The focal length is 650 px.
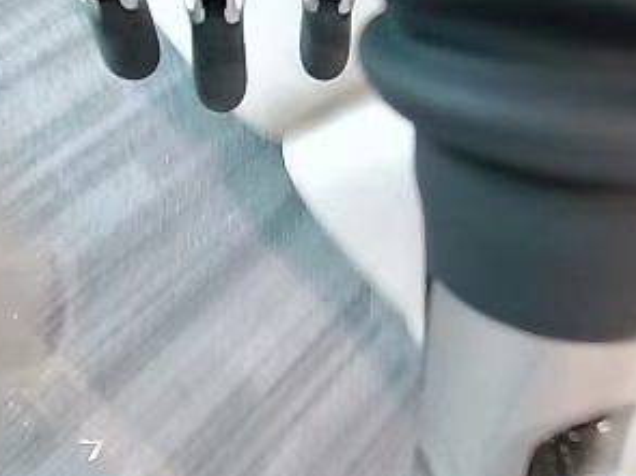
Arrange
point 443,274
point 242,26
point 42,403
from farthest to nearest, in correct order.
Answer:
point 42,403
point 242,26
point 443,274

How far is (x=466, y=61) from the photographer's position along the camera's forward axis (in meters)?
0.061

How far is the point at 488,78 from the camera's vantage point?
0.196ft

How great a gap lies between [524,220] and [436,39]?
2.0 centimetres

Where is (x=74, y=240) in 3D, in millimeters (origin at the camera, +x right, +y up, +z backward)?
(-215, -1, -578)

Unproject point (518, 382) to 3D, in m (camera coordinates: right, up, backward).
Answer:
(0.023, -0.016, -0.075)

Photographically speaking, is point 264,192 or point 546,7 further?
point 264,192

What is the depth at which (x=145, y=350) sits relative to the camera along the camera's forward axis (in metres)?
0.588

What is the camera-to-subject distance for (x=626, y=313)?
0.067 m

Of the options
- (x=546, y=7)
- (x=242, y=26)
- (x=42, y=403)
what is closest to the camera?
(x=546, y=7)

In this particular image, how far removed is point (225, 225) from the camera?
63.1cm

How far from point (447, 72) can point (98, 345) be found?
1.841 ft

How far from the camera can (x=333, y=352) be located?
0.654 metres

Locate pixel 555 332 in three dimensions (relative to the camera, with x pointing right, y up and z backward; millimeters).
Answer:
(25, -10, -70)

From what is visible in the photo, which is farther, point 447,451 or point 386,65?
point 447,451

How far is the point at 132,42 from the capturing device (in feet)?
0.531

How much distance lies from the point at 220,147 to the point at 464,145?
0.593 metres

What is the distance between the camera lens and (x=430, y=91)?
0.062 metres

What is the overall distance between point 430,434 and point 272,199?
0.570 meters

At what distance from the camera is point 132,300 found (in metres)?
0.590

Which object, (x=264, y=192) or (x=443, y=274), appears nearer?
(x=443, y=274)

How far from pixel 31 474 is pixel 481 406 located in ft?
1.789
